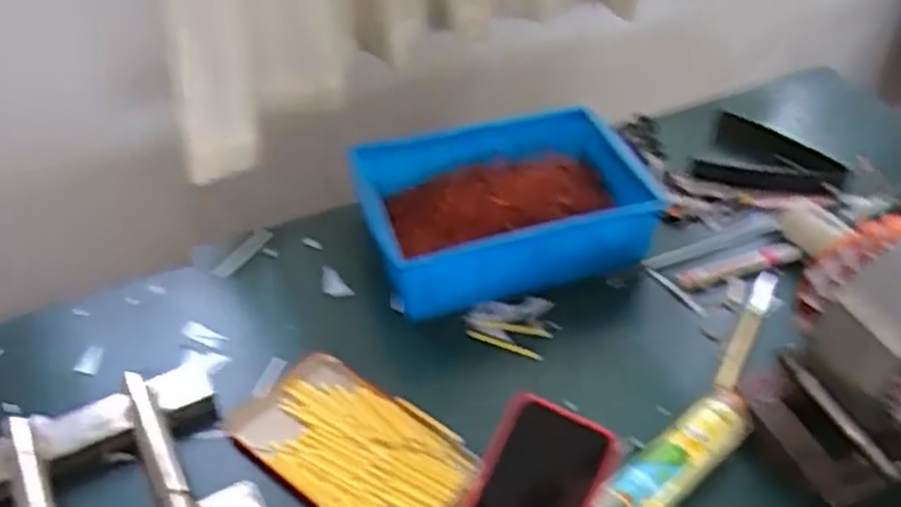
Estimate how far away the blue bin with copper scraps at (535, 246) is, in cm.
86.2
